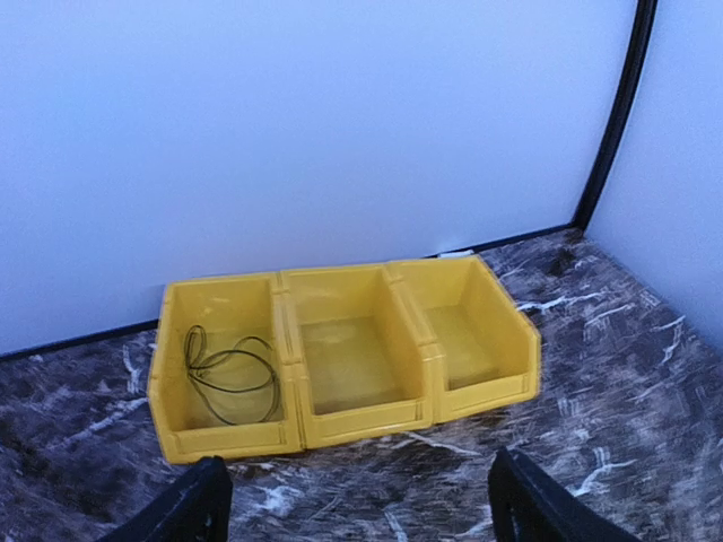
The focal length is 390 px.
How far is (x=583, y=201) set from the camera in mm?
737

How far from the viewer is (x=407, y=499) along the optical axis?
297 millimetres

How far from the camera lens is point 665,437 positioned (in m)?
0.33

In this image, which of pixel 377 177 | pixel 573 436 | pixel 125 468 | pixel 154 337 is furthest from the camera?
pixel 377 177

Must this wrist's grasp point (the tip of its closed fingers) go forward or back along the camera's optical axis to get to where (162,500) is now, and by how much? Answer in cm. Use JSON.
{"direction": "back", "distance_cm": 2.5}

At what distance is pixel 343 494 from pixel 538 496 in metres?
0.27

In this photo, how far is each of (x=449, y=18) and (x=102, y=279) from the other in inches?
20.31

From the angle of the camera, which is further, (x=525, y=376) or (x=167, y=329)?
(x=525, y=376)

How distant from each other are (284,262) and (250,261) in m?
0.05

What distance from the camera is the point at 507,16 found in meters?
0.41

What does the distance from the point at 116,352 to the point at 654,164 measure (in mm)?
934

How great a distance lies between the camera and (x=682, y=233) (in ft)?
1.79

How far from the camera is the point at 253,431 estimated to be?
29.4 cm

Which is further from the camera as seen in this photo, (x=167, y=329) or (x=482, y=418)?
(x=482, y=418)

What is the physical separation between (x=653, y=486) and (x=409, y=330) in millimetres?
333

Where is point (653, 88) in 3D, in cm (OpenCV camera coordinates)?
(57.9, -35.3, 52.7)

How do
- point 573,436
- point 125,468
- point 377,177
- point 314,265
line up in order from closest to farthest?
point 125,468 < point 573,436 < point 377,177 < point 314,265

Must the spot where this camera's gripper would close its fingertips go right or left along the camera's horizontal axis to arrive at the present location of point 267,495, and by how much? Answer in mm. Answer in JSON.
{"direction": "left", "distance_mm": 75}

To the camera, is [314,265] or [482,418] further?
[314,265]

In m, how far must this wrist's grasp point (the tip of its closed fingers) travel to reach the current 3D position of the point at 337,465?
0.26

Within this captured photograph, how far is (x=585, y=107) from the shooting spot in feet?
1.89

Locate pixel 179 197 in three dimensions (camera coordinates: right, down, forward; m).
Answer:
(-0.187, -0.082, 0.387)

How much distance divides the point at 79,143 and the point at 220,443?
0.31 m

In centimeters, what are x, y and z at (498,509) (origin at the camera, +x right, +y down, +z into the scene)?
(4.0, 6.4, 8.6)

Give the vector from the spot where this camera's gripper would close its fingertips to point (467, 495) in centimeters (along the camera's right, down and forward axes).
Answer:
(10.1, 14.6, 20.7)

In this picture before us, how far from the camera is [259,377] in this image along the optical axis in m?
0.38

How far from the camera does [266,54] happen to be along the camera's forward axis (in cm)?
33.7
